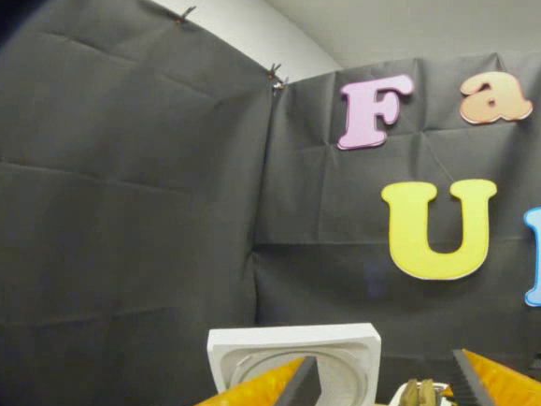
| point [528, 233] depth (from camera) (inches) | 23.7 |
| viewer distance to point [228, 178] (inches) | 47.0 |
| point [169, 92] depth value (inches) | 40.6 |
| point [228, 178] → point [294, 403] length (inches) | 44.2 |
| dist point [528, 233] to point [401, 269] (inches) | 16.5 |
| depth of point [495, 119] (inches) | 29.8 |
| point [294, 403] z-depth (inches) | 4.0 |
